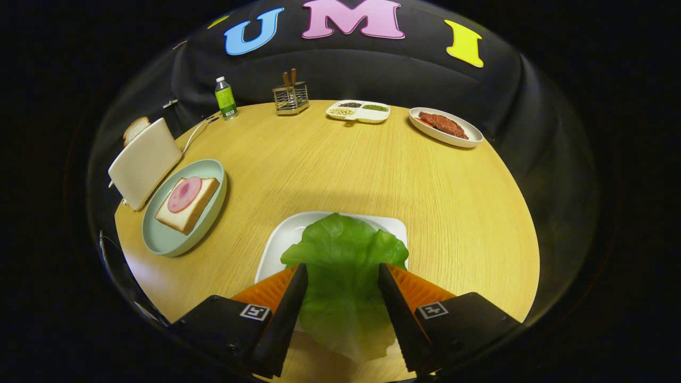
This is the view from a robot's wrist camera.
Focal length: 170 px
In this photo, of the utensil rack at column 291, row 98 and the lettuce leaf at column 343, row 266, the one closer to the camera is the lettuce leaf.
In the depth comparison of the wooden table at column 372, row 175 and the divided dish at column 358, row 111, the closer one is the wooden table.
As the crow flies, the spot at column 248, row 236 to the divided dish at column 358, row 111 is 16.0 inches.
Measured in 3D, the distance from the utensil rack at column 291, row 98 to the white tray at column 282, row 239 is 17.8 inches.
The camera's distance to the spot at column 415, row 86 comes out to 18.2 inches.
